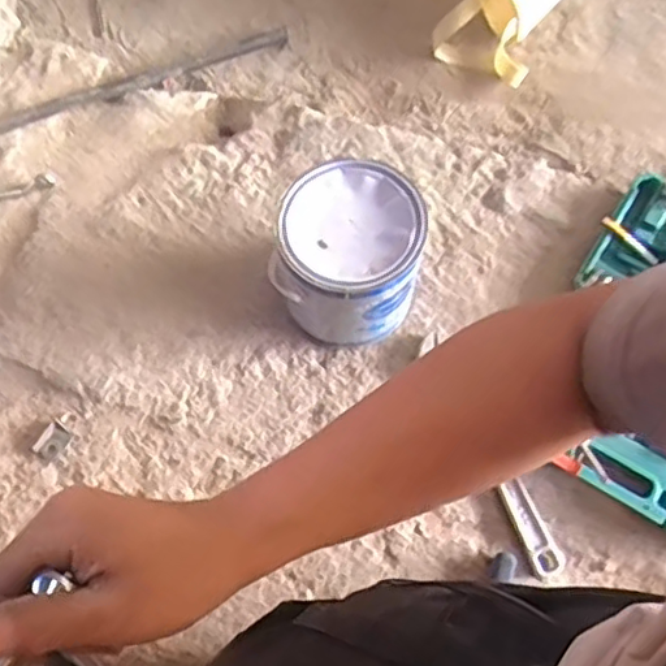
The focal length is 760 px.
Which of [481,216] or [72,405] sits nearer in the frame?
[72,405]

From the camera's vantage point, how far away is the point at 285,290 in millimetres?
841

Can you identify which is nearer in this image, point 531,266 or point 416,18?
point 531,266

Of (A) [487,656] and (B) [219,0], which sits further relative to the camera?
(B) [219,0]

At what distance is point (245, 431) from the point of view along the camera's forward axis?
2.890 feet

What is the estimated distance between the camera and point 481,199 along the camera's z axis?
101.2cm

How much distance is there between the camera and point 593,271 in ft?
3.172

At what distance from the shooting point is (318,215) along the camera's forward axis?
81.5 centimetres

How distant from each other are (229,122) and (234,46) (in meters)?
0.124

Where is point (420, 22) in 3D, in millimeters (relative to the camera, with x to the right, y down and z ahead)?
(113, -420, 1115)

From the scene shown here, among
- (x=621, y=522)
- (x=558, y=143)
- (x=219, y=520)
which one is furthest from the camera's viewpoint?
(x=558, y=143)

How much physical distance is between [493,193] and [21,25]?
2.324ft

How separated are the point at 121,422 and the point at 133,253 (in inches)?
8.74

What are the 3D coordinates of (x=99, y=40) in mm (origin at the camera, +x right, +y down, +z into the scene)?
(-336, -413, 1099)

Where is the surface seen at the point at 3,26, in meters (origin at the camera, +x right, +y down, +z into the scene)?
(-0.474, -0.435, 1.088)

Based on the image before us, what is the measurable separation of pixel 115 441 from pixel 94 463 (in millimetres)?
35

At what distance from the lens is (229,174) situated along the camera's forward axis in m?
1.010

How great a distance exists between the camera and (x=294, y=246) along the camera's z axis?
798 mm

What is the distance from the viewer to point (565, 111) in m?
1.092

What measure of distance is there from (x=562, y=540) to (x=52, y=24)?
97.6 centimetres

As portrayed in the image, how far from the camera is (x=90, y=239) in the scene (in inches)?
37.78

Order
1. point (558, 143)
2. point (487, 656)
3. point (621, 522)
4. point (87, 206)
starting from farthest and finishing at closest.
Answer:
point (558, 143)
point (87, 206)
point (621, 522)
point (487, 656)

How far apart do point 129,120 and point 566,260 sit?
0.599 metres
